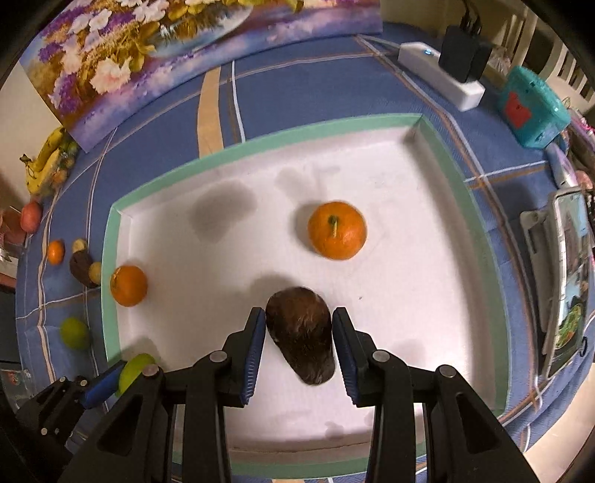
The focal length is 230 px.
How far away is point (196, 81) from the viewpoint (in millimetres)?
240

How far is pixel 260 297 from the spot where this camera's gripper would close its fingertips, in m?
0.033

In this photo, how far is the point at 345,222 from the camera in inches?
4.84

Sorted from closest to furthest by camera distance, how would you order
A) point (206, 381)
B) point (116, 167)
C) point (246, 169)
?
point (206, 381), point (246, 169), point (116, 167)

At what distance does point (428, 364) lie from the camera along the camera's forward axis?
120 millimetres

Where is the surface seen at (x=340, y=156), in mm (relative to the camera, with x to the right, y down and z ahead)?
(35, -77, 166)

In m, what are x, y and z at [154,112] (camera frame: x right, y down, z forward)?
(-0.211, -0.211, 0.239)

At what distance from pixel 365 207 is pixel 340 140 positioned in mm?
57

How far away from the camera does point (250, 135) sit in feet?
0.600

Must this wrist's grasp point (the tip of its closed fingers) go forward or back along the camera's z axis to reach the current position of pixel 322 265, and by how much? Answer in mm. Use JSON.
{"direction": "forward", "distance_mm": 19}

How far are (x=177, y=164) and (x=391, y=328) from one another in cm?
23.4

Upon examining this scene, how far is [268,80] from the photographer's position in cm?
20.5

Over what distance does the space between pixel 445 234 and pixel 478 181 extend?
71mm

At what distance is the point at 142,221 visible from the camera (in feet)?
0.606

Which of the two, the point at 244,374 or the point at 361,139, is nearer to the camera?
the point at 244,374

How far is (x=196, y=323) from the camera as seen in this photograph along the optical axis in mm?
152

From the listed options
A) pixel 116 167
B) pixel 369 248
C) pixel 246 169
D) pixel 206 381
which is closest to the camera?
pixel 206 381

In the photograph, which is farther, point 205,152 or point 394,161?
point 205,152

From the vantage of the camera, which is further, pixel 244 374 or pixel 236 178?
pixel 236 178

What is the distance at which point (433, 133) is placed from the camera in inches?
5.13

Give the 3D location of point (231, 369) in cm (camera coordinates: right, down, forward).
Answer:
(-2.3, 4.1, 7.2)

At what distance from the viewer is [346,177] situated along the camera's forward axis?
0.528 ft

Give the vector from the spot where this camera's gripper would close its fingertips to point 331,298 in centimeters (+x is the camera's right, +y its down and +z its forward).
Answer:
(2.1, -0.9, 1.3)

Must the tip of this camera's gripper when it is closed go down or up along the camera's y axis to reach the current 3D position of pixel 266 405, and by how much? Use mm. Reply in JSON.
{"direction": "down", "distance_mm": 66}

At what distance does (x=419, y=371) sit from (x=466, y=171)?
0.172 metres

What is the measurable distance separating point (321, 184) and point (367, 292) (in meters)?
0.084

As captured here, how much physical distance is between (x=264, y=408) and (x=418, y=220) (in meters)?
0.170
